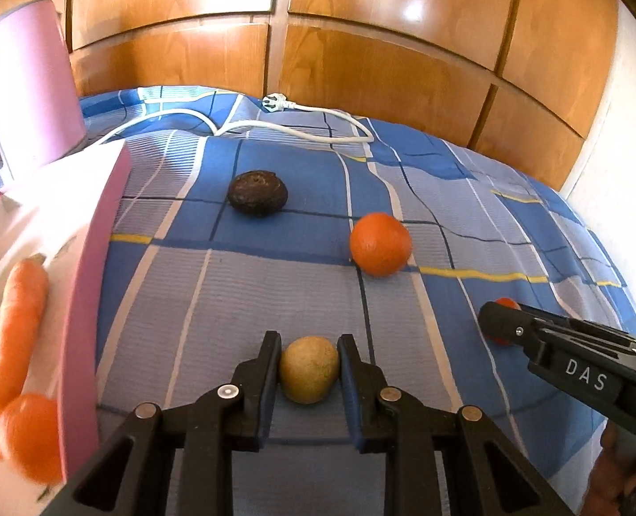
Query: How far is pixel (199,108) from where the picture was taken? (Unit: cm)
Result: 32.3 cm.
Query: what depth is pixel (256,418) at
(Unit: cm)
Result: 6.5 cm.
Query: Compute the depth of pixel (513,124) in camera coordinates. (Unit: cm)
Result: 39.3 cm.
Query: Can you estimate how far pixel (513,124) is from pixel (177,251)? (Unit: cm)
Result: 60.2 cm.
